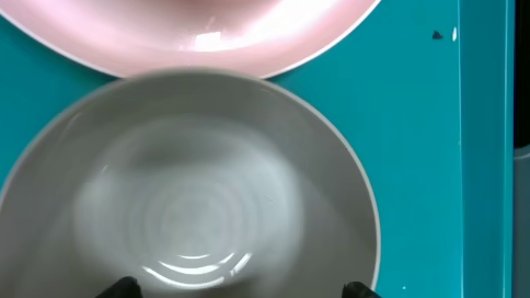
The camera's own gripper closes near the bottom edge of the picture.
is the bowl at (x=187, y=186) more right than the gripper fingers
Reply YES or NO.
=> NO
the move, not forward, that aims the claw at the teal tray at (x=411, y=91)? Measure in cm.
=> Right by 8.1 centimetres, then up by 3.2 centimetres
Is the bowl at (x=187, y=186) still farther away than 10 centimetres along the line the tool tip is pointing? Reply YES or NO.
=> NO
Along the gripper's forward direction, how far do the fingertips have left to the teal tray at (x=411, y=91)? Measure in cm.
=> 9.8 centimetres
